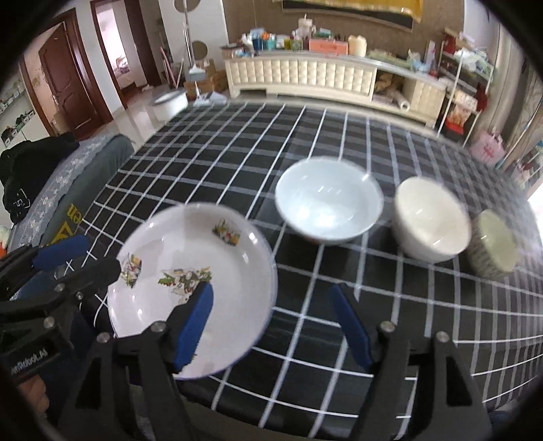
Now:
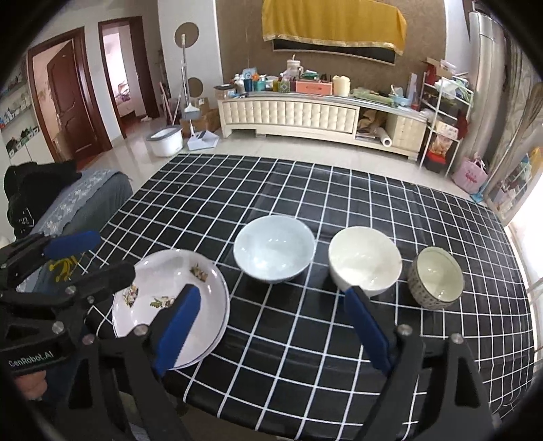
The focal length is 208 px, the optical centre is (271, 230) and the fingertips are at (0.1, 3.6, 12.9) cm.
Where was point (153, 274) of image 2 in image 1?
[162, 240]
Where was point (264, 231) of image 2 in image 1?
[311, 178]
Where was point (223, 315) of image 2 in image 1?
[271, 294]
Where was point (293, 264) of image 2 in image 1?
[355, 220]
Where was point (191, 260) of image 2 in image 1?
[214, 217]
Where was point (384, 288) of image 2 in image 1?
[456, 252]
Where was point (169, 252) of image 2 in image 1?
[182, 209]
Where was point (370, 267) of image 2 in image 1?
[432, 227]
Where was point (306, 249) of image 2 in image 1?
[366, 202]
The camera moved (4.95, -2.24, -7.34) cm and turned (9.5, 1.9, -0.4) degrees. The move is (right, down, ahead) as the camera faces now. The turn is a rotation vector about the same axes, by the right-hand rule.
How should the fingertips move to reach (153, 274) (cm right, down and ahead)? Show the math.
In image 1: (162, 240)
Lens distortion: too large to triangulate
Estimated depth ≈ 27.8 cm
Right of the camera ≈ -18.2 cm
Down from the camera ≈ 6.8 cm
Offset = (right, down, depth) − fingertips = (-18.2, 6.8, 27.8) − (0.1, 3.6, 12.9) = (-18.3, 3.2, 14.9) cm
Would closing now pinch that exact spot? no
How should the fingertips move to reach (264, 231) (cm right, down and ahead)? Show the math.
In image 1: (311, 178)
Lens distortion: small
With the camera's turn undone = (311, 178) rotated by (-9.5, -1.9, 0.4) degrees = (303, 214)
Parallax in x = 303 − 264 = 39 px
Pixels from centre = 303 − 271 = 32 px
Depth = (focal length × move right − pixels from centre × move ahead) / parallax = (208 × 4.95 − 32 × (-7.34)) / 39 = (1029.6 − (-234.88)) / 39 = 1264.48 / 39 = 32.4 cm
Right of the camera = (x − centre x) × depth / focal length = (264 − 271) × 32.4 / 208 = -1.1 cm
Down from the camera = (y − centre y) × depth / focal length = (231 − 230) × 32.4 / 208 = 0.2 cm
Offset = (right, down, depth) − fingertips = (-1.1, 0.2, 32.4) − (0.1, 3.6, 12.9) = (-1.2, -3.4, 19.5) cm
Would closing now pinch that exact spot? no
